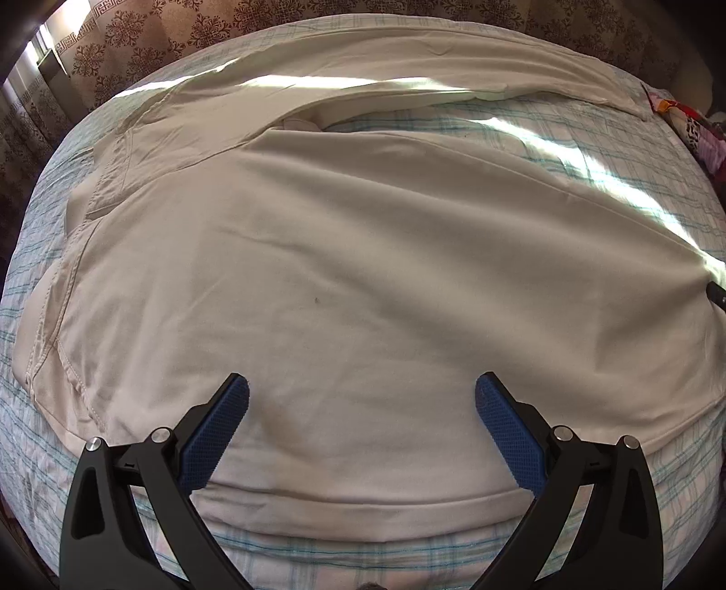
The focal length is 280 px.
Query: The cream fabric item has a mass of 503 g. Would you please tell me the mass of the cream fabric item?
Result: 503 g
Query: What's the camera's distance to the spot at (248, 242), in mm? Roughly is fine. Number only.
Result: 137
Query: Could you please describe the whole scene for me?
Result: A cream-coloured piece of fabric, which looks like a garment, is spread out on a light sheet with a blue plaid pattern. Two gripper fingers with blue pads reach in from the bottom, and patterned curtains hang at the back. Streaks of bright light fall across the fabric and the sheet.
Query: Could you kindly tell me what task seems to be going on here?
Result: The gripper seems to be handling a cream-coloured fabric item, perhaps to fold or straighten it.
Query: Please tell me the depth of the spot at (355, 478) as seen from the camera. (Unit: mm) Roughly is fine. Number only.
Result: 100
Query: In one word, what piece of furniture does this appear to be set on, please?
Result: Bed
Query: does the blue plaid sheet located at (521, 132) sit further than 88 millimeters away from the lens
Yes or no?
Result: Yes
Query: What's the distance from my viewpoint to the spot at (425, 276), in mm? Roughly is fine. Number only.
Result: 124
